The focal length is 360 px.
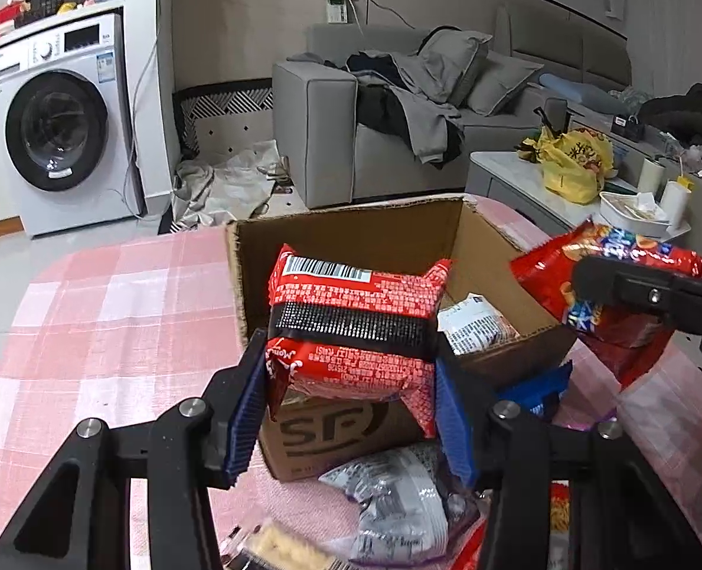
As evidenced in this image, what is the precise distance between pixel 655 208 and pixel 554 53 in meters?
2.377

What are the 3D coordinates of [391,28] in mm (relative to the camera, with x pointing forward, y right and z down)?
(1960, 274, -1679)

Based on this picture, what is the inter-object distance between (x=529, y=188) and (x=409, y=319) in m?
1.204

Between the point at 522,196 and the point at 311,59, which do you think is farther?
the point at 311,59

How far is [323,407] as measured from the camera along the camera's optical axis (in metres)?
0.188

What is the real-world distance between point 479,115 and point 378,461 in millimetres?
2123

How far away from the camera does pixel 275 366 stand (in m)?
0.110

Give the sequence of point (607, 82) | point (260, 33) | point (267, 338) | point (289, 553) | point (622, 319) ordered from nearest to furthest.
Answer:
1. point (267, 338)
2. point (622, 319)
3. point (289, 553)
4. point (260, 33)
5. point (607, 82)

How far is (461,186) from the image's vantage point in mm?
2012

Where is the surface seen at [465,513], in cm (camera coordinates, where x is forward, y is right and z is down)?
(22.6, 8.5, 17.4)

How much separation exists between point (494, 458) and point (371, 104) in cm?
174.0

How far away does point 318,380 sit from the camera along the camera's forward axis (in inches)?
4.27

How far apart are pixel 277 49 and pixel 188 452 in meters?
2.476

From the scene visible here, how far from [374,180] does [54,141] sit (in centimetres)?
173.8

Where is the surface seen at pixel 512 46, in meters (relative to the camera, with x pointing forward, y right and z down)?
(2.130, 1.249, -1.779)

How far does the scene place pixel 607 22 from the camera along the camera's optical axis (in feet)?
7.776

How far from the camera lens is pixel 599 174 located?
99.7 cm

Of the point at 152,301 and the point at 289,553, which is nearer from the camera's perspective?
the point at 289,553

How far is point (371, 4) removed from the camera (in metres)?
1.896

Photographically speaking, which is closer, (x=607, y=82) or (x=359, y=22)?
(x=359, y=22)

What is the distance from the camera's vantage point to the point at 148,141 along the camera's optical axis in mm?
1562

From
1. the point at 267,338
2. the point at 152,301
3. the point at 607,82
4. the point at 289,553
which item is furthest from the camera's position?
the point at 607,82

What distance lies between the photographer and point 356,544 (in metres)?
0.216
